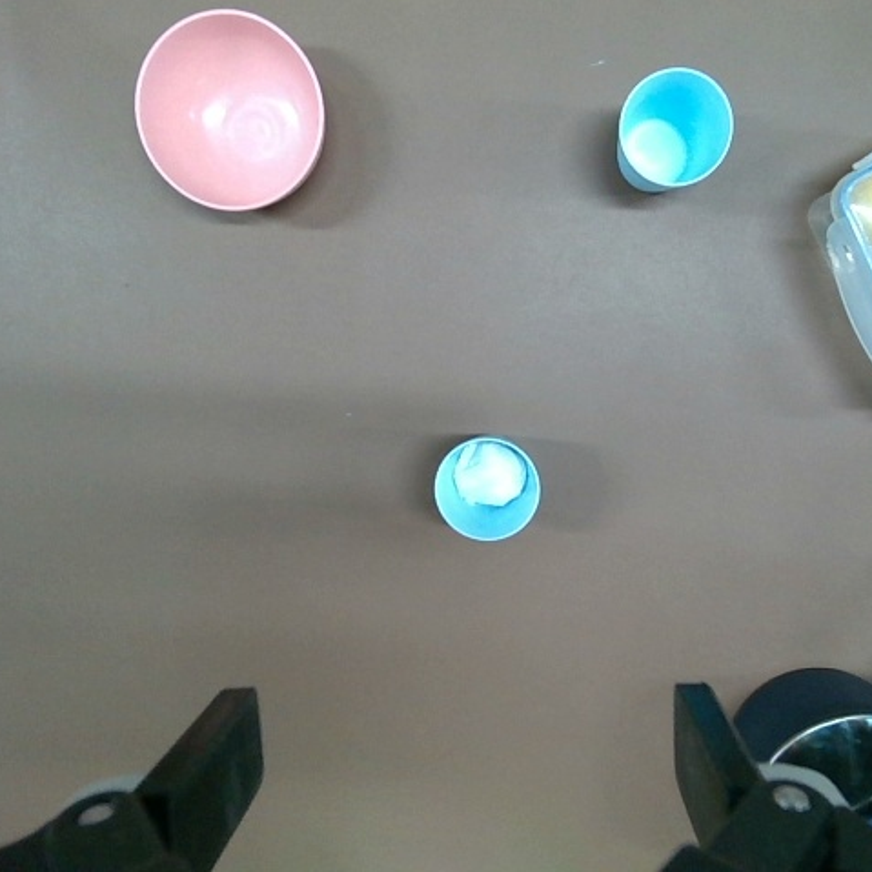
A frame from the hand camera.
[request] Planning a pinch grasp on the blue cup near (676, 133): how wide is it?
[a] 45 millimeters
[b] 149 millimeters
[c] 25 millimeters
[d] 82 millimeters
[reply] [d]
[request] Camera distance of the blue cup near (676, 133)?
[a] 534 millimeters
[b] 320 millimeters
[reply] [a]
